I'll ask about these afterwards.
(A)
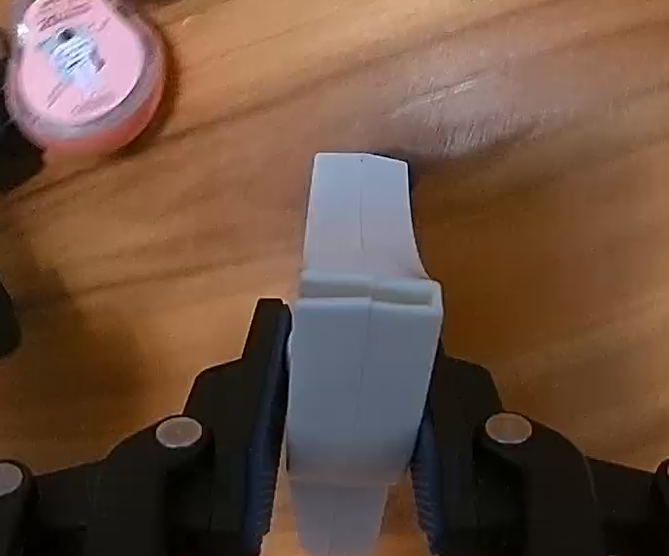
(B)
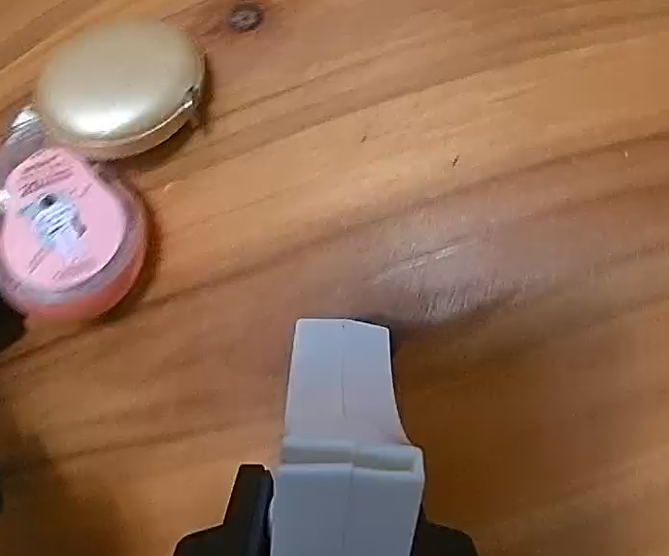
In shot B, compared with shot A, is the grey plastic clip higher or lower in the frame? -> lower
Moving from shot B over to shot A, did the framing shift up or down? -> down
